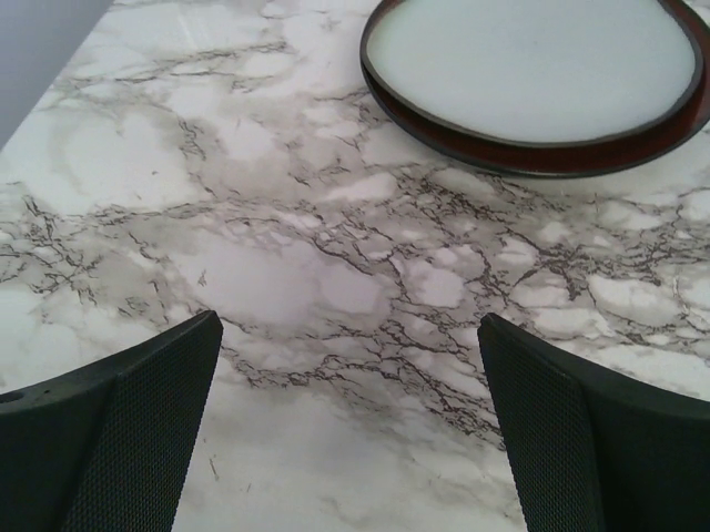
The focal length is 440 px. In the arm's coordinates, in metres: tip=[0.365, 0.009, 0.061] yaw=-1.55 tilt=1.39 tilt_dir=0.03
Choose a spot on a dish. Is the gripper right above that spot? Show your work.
Dish: pixel (533, 78)
Where the gripper would land: (346, 366)
Error right in the picture ≈ 0.108 m
Error up in the picture ≈ 0.160 m
Picture right, in the arm's axes = (cos(yaw), sin(yaw)) = (cos(-1.55), sin(-1.55)) = (0.021, -1.000)
Picture up, in the arm's axes = (-sin(yaw), cos(yaw)) = (1.000, 0.021)
Move = error right · picture right + error up · picture up = 0.108 · (0.021, -1.000) + 0.160 · (1.000, 0.021) = (0.162, -0.105) m
Target = tip + move = (0.365, 0.009) + (0.162, -0.105) = (0.527, -0.096) m
Length of the move = √(0.162² + (-0.105)²) = 0.193 m
Lined up (within 0.02 m)? 0.193 ≥ 0.02, so no
